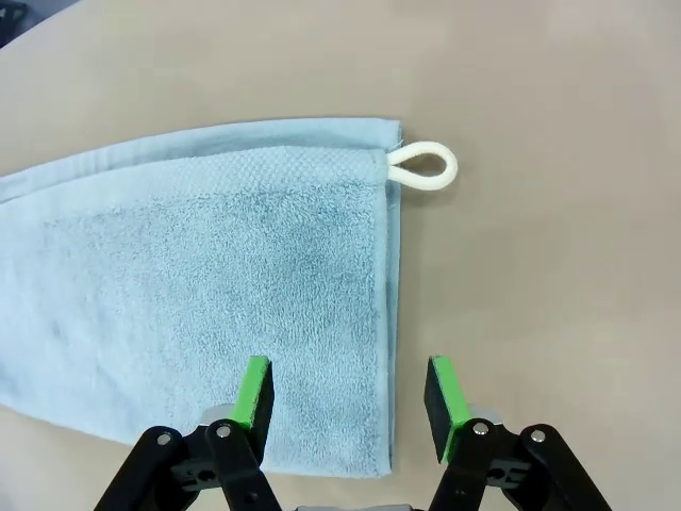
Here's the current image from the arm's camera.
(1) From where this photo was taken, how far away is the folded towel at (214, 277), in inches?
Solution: About 7.3 inches.
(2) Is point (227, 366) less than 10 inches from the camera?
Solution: Yes.
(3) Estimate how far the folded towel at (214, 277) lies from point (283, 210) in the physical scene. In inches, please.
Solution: About 2.0 inches.
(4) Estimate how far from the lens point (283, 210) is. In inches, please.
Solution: About 6.8 inches.
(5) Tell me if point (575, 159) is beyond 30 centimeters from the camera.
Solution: No.
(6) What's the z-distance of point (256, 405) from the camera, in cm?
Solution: About 11.4 centimeters.
